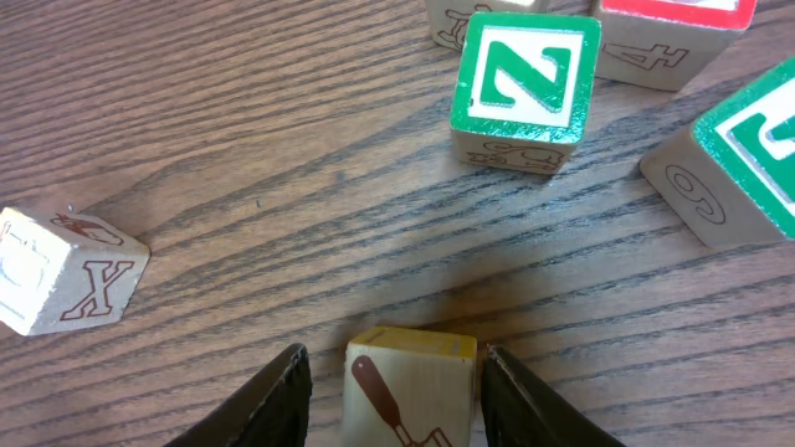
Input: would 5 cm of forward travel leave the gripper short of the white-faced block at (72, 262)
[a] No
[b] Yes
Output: [a]
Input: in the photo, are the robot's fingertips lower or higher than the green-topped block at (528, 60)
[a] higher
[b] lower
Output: [b]
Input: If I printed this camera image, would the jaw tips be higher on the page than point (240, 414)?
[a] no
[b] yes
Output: [b]
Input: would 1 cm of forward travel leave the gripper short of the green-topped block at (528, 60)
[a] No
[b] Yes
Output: [b]
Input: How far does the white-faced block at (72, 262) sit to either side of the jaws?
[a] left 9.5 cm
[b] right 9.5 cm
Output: [a]
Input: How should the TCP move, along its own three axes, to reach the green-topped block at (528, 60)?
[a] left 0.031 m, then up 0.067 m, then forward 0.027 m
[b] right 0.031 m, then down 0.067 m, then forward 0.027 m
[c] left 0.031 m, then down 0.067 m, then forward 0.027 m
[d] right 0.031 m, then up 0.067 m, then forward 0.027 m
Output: [d]
